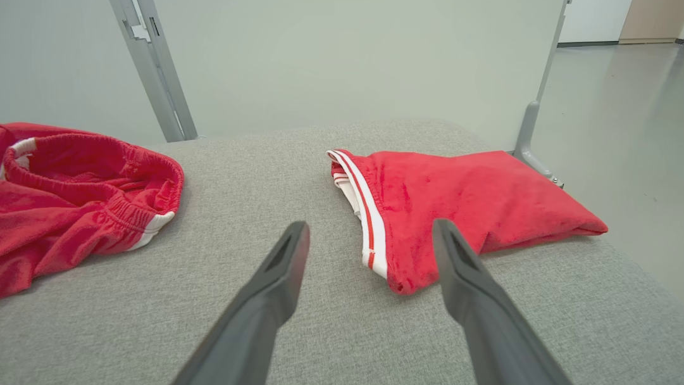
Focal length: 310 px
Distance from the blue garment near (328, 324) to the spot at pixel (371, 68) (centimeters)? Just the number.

Not in the image

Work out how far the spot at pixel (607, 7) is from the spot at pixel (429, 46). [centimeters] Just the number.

338.5

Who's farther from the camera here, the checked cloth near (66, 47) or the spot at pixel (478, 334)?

No checked cloth in this image

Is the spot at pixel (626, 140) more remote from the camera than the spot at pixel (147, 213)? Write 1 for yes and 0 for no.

1

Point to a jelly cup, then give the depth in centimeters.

Not in frame

